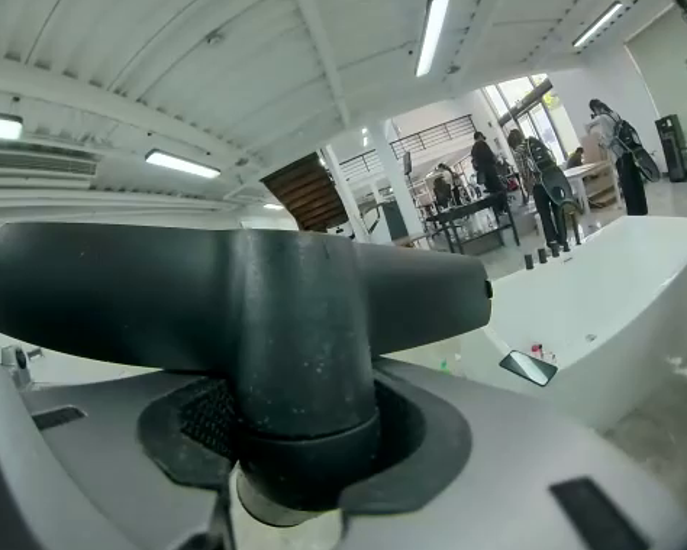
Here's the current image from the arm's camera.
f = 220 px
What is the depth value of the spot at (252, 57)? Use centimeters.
In this image, the depth of the spot at (252, 57) is roughly 130.3 cm.

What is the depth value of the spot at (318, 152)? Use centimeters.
In this image, the depth of the spot at (318, 152) is roughly 393.7 cm.

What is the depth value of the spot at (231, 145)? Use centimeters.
In this image, the depth of the spot at (231, 145) is roughly 258.5 cm.

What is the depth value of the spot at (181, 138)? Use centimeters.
In this image, the depth of the spot at (181, 138) is roughly 178.7 cm.

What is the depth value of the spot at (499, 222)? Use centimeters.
In this image, the depth of the spot at (499, 222) is roughly 321.2 cm.

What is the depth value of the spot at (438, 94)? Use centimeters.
In this image, the depth of the spot at (438, 94) is roughly 289.0 cm.

